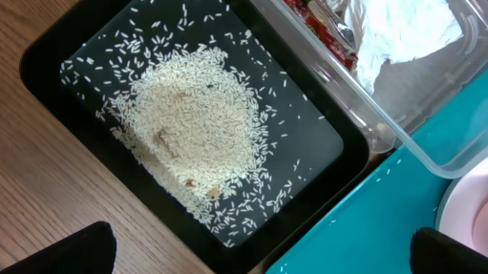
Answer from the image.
| three-part end effector move to the black tray at x=75, y=30 (cm; positive means right and down and forward) | (-16.9, -3.2, 21.4) |
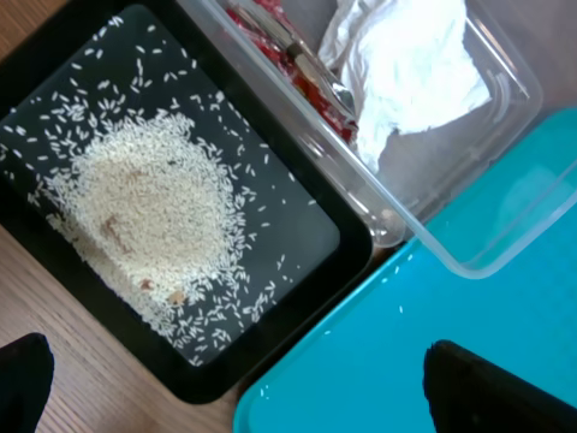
| three-part end effector move to the black tray at x=197, y=384 (cm; count right and down and forward as positive) | (-3.4, 18.4, 15.0) |
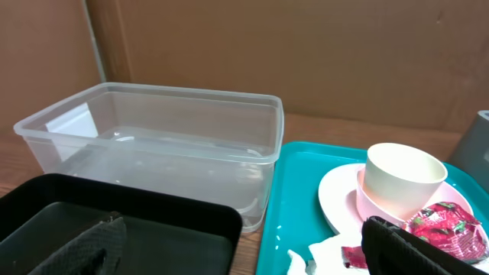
| three-part end effector move to the black tray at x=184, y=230 (cm; positive means right and down and forward) | (-7.2, 15.7, 14.7) |
